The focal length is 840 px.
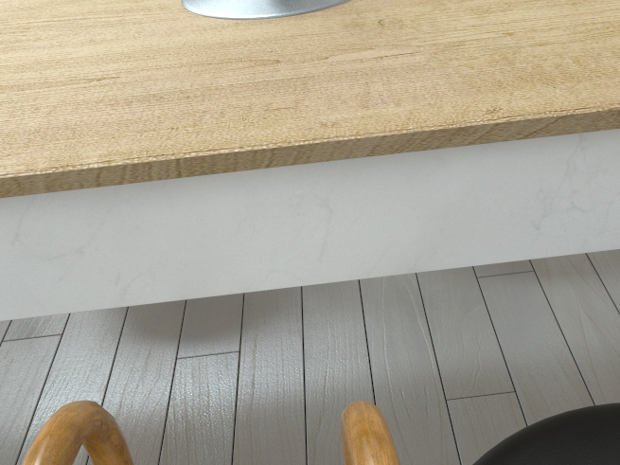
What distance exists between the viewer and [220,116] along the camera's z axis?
80cm

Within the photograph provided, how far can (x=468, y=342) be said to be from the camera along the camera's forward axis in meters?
1.69

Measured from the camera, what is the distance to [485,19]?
0.95 metres

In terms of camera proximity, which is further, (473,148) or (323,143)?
(473,148)

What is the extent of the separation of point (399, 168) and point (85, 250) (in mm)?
320

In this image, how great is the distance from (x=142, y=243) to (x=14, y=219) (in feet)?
0.40

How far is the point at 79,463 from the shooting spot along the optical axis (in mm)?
1551

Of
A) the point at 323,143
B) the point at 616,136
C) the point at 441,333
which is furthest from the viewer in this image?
the point at 441,333

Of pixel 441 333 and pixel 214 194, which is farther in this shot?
pixel 441 333

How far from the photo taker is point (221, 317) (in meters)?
1.86

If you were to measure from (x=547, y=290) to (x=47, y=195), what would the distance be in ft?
4.12

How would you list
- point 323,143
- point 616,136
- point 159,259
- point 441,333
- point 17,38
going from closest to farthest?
1. point 323,143
2. point 616,136
3. point 159,259
4. point 17,38
5. point 441,333

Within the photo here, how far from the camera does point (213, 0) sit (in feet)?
3.61

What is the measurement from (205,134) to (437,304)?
1123 millimetres

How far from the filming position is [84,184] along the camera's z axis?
76 centimetres

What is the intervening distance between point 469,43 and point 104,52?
1.40ft

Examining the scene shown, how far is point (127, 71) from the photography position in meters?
0.93

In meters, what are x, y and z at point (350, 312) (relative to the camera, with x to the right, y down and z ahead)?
(0.09, 0.17, 1.82)

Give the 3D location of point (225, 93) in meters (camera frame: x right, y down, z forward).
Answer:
(-0.09, -0.14, 0.85)

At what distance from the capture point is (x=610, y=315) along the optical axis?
170 centimetres

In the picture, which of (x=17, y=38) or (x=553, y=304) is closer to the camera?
(x=17, y=38)

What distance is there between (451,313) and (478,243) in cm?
94

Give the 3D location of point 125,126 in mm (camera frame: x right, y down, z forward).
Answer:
(-176, -101, 808)
